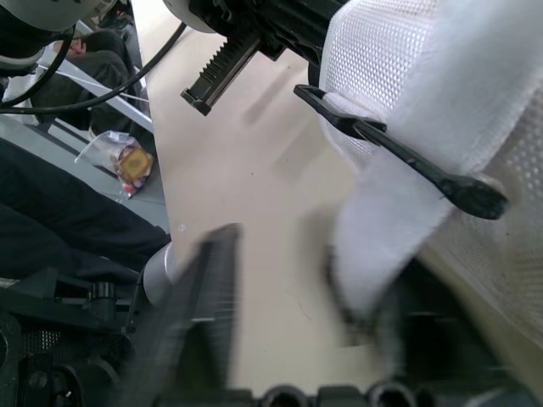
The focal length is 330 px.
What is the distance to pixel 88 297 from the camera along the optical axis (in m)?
0.448

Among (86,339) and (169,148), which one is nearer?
(169,148)

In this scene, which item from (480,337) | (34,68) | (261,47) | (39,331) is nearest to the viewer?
(480,337)

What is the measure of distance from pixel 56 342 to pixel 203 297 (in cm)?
39.6

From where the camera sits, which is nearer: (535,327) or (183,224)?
(535,327)

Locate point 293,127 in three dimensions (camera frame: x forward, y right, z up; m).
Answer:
(0.164, 0.011, 0.039)

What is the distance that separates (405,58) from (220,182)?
0.388 ft

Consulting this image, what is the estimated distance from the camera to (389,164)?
0.063m

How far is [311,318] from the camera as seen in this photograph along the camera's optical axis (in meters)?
0.116

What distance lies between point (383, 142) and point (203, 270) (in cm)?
4.7

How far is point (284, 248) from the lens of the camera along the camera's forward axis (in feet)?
0.444

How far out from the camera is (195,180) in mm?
185

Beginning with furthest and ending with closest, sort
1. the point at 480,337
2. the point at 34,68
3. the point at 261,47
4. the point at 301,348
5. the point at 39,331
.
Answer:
the point at 39,331 → the point at 34,68 → the point at 261,47 → the point at 301,348 → the point at 480,337

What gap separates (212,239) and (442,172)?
2.24 inches

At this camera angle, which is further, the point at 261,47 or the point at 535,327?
the point at 261,47

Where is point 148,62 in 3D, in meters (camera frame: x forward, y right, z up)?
(0.267, -0.101, 0.119)

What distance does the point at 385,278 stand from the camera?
2.56 inches

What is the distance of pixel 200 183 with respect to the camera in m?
0.181

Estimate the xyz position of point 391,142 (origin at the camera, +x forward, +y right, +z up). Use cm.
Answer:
(6.4, 2.3, 1.3)

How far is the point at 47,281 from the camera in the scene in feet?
1.578

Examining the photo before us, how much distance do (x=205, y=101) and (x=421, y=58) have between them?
0.108 metres

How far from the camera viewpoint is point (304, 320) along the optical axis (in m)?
0.117

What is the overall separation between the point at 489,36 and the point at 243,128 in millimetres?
134
